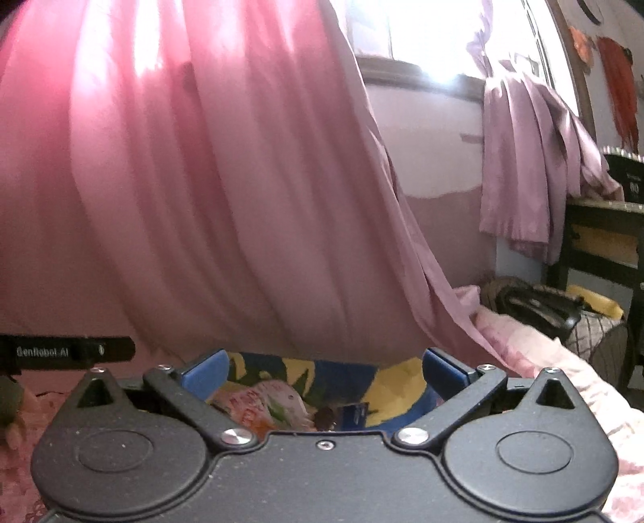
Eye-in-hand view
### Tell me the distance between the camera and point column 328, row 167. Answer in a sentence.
The camera is 46.0 cm from point column 328, row 167.

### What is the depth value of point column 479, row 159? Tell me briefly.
About 60.6 cm from the camera.

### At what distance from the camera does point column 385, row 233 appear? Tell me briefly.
Around 42.4 cm.

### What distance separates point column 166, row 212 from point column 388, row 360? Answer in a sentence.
I'd say 45.7 cm.

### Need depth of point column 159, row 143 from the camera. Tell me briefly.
Roughly 44.1 cm from the viewpoint.

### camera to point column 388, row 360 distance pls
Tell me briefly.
Roughly 47.7 cm from the viewpoint.

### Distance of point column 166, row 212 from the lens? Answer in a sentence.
Point column 166, row 212 sits about 46.7 cm away.

